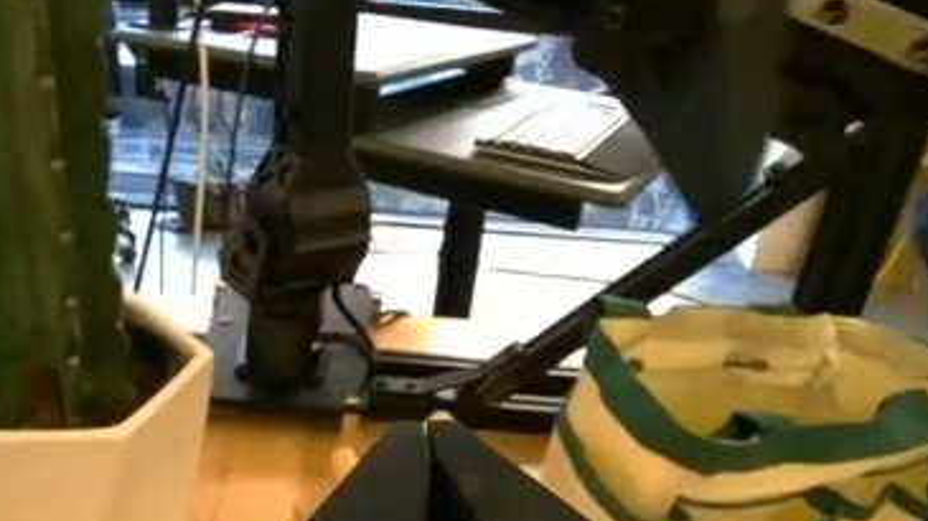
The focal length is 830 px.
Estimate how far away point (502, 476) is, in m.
0.086
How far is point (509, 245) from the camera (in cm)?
312.9
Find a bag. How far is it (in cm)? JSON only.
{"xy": [756, 428], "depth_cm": 35.1}
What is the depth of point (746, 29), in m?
0.142
